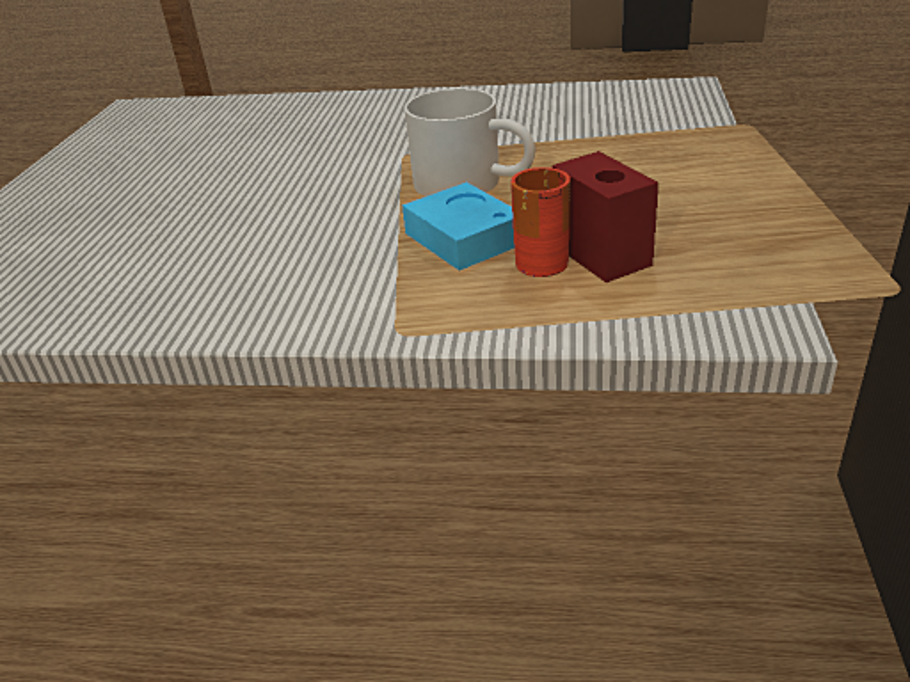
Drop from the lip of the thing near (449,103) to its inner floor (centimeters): 7.0 cm
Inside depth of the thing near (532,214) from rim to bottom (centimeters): 6.8 cm
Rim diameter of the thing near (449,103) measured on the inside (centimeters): 7.7 cm
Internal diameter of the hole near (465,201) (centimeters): 3.3 cm
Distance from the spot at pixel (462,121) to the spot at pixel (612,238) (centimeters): 19.4 cm
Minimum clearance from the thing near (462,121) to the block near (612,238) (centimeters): 8.6 cm
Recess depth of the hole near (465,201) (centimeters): 0.4 cm
